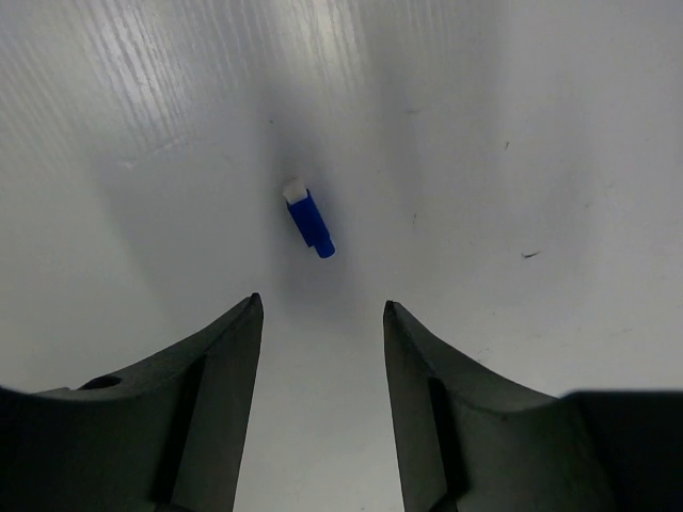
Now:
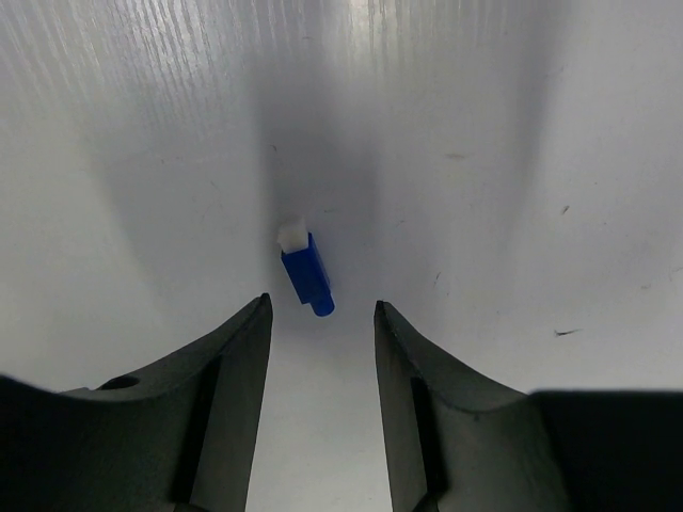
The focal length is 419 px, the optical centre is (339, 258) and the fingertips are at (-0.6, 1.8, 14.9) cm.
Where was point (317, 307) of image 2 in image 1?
[320, 250]
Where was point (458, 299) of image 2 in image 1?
[435, 235]
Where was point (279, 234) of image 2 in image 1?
[283, 189]
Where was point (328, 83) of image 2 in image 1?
[305, 66]
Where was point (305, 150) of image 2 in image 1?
[295, 120]
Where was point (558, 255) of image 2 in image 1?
[511, 185]
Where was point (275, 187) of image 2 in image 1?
[276, 152]
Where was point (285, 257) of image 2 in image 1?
[290, 207]
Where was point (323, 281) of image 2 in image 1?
[323, 227]
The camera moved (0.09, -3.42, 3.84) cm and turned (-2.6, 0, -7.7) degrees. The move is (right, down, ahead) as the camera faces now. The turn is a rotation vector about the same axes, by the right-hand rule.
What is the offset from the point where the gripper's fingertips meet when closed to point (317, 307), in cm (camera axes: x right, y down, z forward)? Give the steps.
In image 1: (320, 250)
Lens distortion: small
Corrected for the turn = (320, 250) rotated by (2.6, 0, 7.7) degrees = (322, 229)
Parallax in y = 229 - 307 = -78 px
Pixels from centre = 229 - 258 = -29 px
Depth = (focal length * move down - pixels from centre * move ahead) / parallax = (419 * (-3.42) - (-29) * 3.84) / (-78) = (-1432.98 - (-111.36)) / (-78) = -1321.62 / (-78) = 16.9 cm
Right of the camera = (x - centre x) * depth / focal length = (317 - 339) * 16.9 / 419 = -0.9 cm
Down from the camera = (y - centre y) * depth / focal length = (307 - 258) * 16.9 / 419 = 2.0 cm
Offset = (right, down, depth) - fingertips = (-0.9, 2.0, 16.9) - (-0.6, 1.8, 14.9) = (-0.3, 0.2, 2.0) cm
Between the fingers? maybe
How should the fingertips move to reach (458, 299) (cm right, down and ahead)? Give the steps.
In image 1: (435, 235)
Lens distortion: small
Corrected for the turn = (435, 235) rotated by (2.6, 0, 7.7) degrees = (439, 229)
Parallax in y = 229 - 299 = -70 px
Pixels from centre = 229 - 258 = -29 px
Depth = (focal length * move down - pixels from centre * move ahead) / parallax = (419 * (-3.42) - (-29) * 3.84) / (-70) = (-1432.98 - (-111.36)) / (-70) = -1321.62 / (-70) = 18.9 cm
Right of the camera = (x - centre x) * depth / focal length = (458 - 339) * 18.9 / 419 = 5.4 cm
Down from the camera = (y - centre y) * depth / focal length = (299 - 258) * 18.9 / 419 = 1.8 cm
Offset = (right, down, depth) - fingertips = (5.4, 1.8, 18.9) - (-0.6, 1.8, 14.9) = (6.0, 0.0, 4.0) cm
Between the fingers? no
